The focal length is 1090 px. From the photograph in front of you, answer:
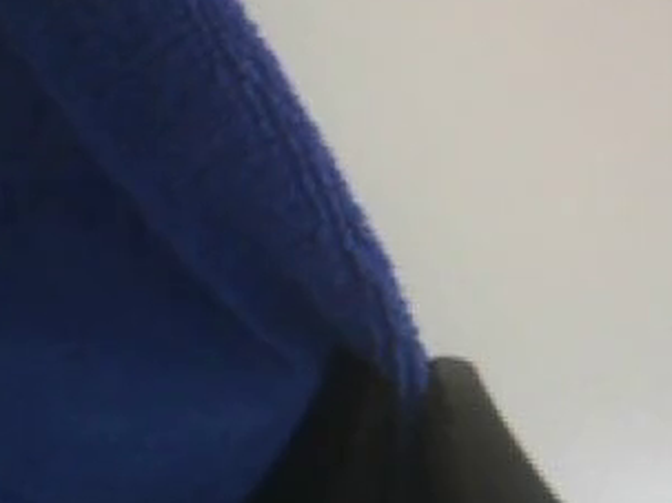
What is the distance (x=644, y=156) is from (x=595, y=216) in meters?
0.03

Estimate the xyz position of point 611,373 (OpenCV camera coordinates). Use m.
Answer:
(0.066, 0.029, 0.262)

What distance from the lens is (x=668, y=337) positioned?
10.90 inches

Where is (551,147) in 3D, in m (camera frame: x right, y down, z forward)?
(0.054, -0.026, 0.271)

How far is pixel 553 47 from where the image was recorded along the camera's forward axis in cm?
28.1

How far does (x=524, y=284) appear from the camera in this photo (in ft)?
0.83

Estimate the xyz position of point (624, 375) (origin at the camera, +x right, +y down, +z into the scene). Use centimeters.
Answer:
(6.9, 3.0, 26.4)

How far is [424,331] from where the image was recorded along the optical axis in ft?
0.77

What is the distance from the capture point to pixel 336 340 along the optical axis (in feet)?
0.43

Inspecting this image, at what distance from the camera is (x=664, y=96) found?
0.992 ft

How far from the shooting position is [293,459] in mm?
94

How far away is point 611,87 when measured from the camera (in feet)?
0.95

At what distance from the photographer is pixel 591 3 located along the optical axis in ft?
0.97
